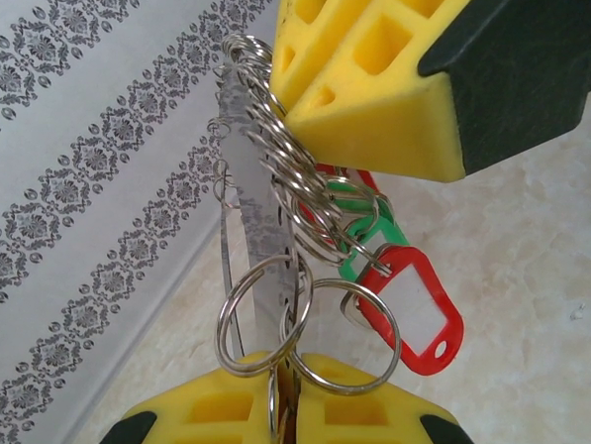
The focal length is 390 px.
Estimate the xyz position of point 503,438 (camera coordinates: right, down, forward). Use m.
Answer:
(0.148, 0.154, 0.275)

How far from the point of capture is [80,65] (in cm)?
51.6

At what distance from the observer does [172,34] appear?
0.607 metres

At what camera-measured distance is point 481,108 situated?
0.074 metres

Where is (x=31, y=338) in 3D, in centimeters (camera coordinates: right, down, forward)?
(-34.6, 15.2, 49.2)

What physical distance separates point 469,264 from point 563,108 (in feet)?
1.039

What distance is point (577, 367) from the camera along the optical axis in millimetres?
281

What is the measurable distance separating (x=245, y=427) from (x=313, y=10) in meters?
0.091

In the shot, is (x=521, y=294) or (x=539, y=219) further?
(x=539, y=219)

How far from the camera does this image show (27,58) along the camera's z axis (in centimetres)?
47.3

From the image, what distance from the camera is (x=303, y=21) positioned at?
9.2cm

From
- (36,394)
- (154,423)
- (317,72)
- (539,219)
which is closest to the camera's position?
(154,423)

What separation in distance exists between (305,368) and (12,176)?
0.532 metres

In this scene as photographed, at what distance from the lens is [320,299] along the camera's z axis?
44.1cm

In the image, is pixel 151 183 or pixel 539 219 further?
pixel 151 183

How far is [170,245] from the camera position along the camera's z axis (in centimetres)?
62.7

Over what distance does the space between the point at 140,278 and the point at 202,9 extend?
1.475 feet

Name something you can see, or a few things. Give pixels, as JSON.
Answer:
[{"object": "green tag", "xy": [371, 236]}, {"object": "red tag", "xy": [421, 316]}, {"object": "shiny tag rings", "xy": [357, 337]}, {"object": "keys", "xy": [280, 419]}, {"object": "keyring", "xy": [222, 325]}]
